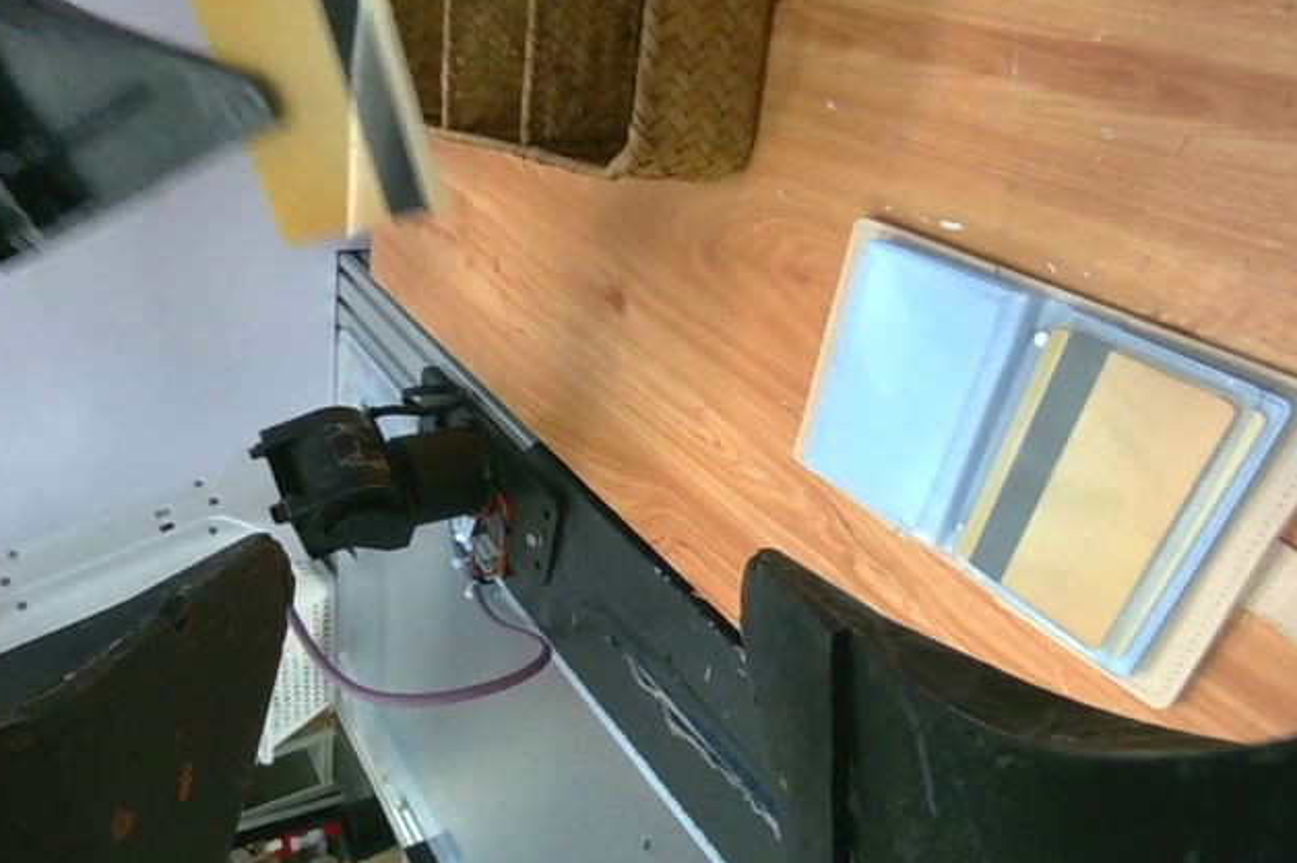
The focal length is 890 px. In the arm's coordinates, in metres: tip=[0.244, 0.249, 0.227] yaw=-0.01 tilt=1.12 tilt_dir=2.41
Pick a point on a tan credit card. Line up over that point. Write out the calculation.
Tan credit card: at (1118, 428)
Spot straight below the gripper: (1124, 418)
Offset right in the image ≈ -0.001 m
Offset up in the image ≈ -0.003 m
Image right, in the arm's axes = (cos(yaw), sin(yaw)) = (cos(-0.01), sin(-0.01)) = (1.000, -0.010)
Image up, in the arm's axes = (-sin(yaw), cos(yaw)) = (0.010, 1.000)
Move = offset right × image right + offset up × image up = -0.001 × (1.000, -0.010) + (-0.003) × (0.010, 1.000) = (-0.001, -0.003) m
Goal = tip + move = (0.244, 0.249) + (-0.001, -0.003) = (0.243, 0.246) m
Distance to move = √((-0.001)² + (-0.003)²) = 0.003 m
Lined up before the move (within 0.02 m)? 0.003 < 0.02, so yes
